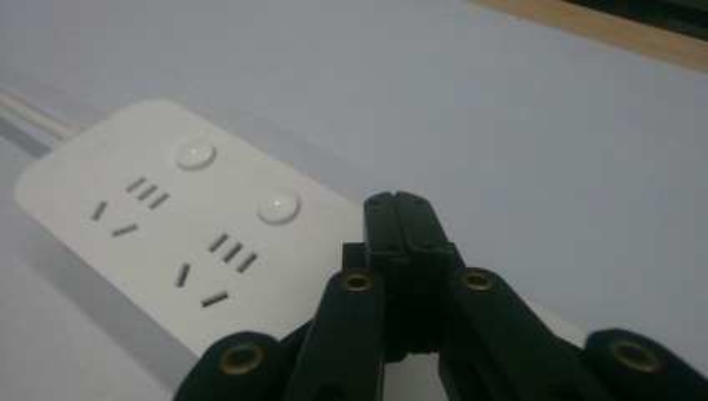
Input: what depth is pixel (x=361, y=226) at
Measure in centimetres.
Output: 12.0 centimetres
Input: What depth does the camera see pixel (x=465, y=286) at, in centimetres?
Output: 6.9 centimetres
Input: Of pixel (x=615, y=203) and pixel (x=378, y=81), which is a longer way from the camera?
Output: pixel (x=378, y=81)
